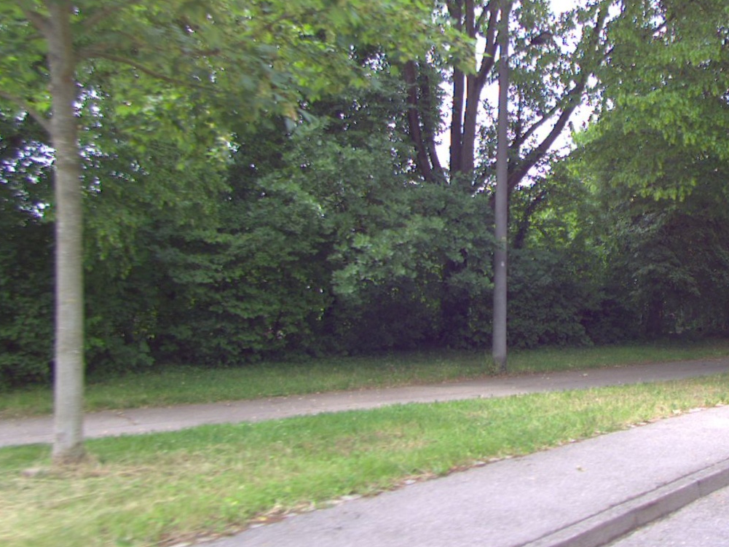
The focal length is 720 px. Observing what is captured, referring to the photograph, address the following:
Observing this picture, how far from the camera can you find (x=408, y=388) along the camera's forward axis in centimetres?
1334

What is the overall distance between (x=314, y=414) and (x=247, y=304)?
6685 mm

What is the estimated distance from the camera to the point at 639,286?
22.9 meters

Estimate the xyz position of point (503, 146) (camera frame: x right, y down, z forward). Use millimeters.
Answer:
(3187, -2807, 16304)

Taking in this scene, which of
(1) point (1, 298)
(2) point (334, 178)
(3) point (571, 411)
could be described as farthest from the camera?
(2) point (334, 178)

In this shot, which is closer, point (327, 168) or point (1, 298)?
point (1, 298)

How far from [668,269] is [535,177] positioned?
4.98m

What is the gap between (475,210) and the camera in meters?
17.2

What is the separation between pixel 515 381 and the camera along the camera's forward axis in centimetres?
1399

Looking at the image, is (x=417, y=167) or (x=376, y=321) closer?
(x=376, y=321)

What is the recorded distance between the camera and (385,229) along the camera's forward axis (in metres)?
14.0

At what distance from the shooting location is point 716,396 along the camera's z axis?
9.67 meters

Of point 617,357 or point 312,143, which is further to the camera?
point 617,357

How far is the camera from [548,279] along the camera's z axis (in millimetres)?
19144

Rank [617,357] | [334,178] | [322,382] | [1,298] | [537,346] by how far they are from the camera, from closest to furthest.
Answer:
[1,298] < [322,382] < [334,178] < [617,357] < [537,346]

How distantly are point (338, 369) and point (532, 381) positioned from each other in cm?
434

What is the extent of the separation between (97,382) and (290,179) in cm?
545

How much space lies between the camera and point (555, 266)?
20.0 metres

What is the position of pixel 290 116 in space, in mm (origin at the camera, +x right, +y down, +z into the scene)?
(-560, -1195, 5942)

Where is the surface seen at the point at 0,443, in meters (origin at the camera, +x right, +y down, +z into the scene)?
(-3.97, 1.81, 8.66)

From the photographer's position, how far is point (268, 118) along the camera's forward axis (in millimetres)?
6339

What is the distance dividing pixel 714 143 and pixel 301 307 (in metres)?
9.01

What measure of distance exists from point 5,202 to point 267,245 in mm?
4830
